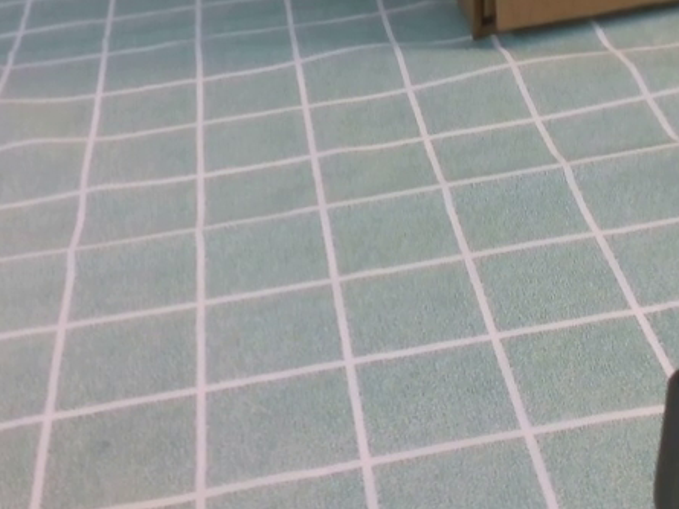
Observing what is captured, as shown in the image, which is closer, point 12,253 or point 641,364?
point 641,364

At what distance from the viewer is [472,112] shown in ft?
1.28

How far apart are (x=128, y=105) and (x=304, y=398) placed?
200 mm

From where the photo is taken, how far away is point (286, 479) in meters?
0.27

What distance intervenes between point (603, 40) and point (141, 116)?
0.697 feet

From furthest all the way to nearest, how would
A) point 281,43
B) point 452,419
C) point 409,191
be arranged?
point 281,43
point 409,191
point 452,419

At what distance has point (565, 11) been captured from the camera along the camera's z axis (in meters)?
0.42

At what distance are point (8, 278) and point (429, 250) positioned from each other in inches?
6.08

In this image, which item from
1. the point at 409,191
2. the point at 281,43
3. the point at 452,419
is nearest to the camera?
the point at 452,419

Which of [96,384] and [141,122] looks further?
[141,122]

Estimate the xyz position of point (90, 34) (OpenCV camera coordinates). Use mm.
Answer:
(-128, -114, 485)

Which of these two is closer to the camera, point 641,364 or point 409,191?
point 641,364

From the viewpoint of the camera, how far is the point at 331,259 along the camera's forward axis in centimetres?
33.2

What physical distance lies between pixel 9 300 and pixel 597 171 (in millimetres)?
221

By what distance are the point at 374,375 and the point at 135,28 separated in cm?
27.5

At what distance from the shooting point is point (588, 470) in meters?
0.26

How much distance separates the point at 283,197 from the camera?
0.36 metres

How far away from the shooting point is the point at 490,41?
0.43 metres

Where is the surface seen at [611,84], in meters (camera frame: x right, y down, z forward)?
(0.116, -0.073, 0.391)

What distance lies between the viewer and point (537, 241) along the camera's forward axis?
1.068 ft

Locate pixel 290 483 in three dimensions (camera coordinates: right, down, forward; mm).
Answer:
(-14, 65, 264)

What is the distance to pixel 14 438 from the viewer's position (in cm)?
29.0

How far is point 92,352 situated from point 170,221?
67 mm
